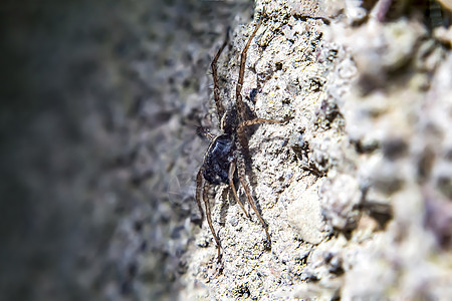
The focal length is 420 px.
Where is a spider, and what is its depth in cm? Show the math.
Position in the image: (228, 146)
Opposite edges: (218, 259), (262, 14)
Apparent size = sqrt((262 - 218)^2 + (259 - 14)^2) = 249 px
True size: about 2.2 cm
Distance = focal length * true size / apparent size = 420 * 2.2 / 249 = 3.7 cm
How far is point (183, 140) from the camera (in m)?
0.047
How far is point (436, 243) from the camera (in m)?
0.020
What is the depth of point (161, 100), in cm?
5.3
